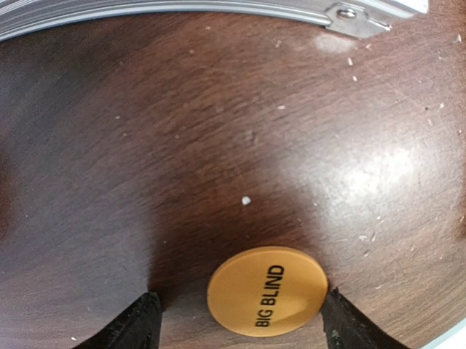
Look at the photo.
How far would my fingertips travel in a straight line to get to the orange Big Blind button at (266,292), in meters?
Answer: 0.014 meters.
